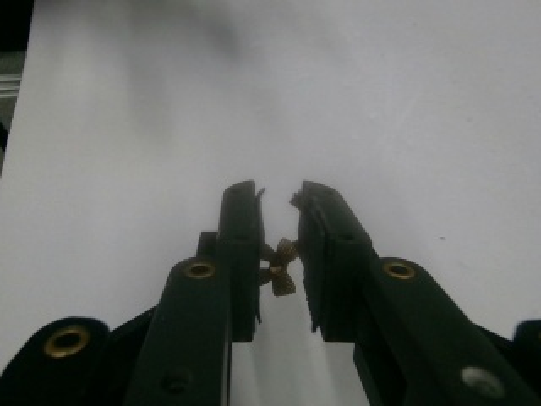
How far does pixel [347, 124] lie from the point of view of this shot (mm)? around 176 millimetres
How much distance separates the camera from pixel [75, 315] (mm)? around 115 millimetres
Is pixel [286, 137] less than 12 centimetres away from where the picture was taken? nope
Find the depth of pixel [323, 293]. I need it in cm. around 7.9 centimetres
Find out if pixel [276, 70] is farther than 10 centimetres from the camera yep
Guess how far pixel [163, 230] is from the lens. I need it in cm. around 13.5 centimetres
